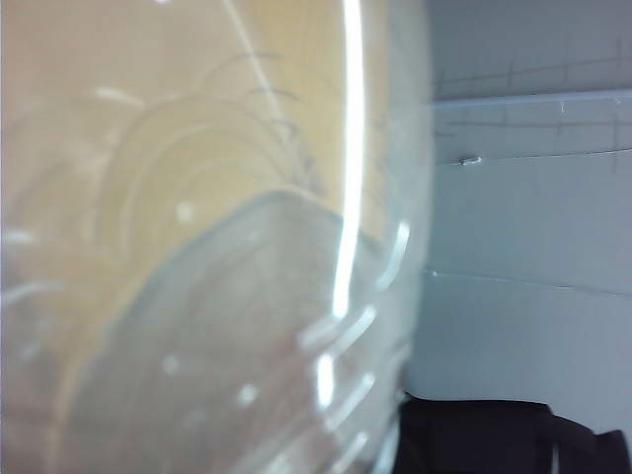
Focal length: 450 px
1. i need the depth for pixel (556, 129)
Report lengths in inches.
57.9
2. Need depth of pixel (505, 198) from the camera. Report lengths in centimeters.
154.7
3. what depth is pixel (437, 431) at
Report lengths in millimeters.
1237
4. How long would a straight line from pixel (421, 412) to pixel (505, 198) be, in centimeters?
76.0
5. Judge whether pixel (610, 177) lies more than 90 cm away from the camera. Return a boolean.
True
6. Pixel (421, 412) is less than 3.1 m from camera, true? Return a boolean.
True
